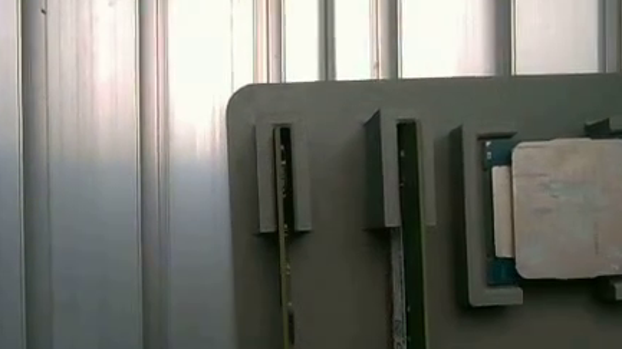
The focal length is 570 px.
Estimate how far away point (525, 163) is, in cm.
17.3
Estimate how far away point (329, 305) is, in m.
0.19
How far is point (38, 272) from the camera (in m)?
0.19
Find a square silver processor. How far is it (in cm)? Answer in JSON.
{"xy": [576, 187], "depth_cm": 17.3}
